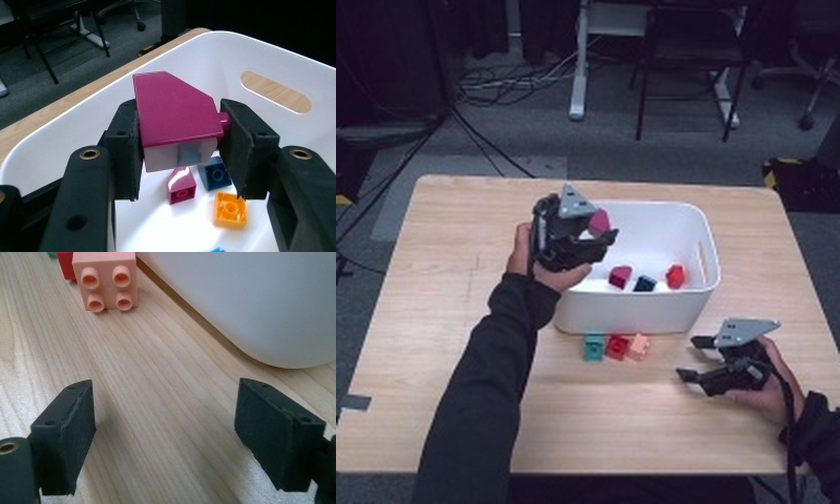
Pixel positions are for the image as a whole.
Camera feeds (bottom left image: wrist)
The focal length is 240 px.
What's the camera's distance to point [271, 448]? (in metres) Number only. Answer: 0.072
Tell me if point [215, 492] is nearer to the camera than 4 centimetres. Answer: No.
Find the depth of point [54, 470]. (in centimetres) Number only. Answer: 6.0
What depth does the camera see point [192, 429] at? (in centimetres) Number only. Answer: 10.7
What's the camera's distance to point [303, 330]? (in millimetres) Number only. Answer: 95
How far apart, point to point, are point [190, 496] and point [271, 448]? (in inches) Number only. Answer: 1.5
